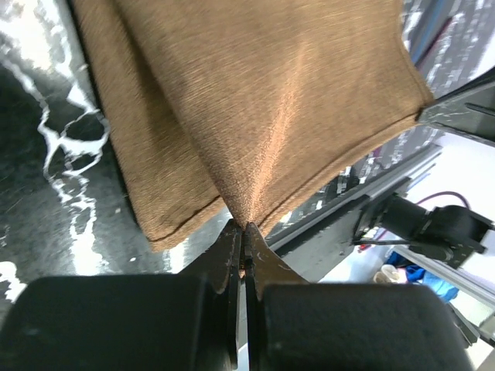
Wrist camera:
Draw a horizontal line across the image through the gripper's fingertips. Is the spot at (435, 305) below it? yes
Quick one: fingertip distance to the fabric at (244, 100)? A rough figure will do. 6 centimetres
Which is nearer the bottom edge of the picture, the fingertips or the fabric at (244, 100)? the fingertips
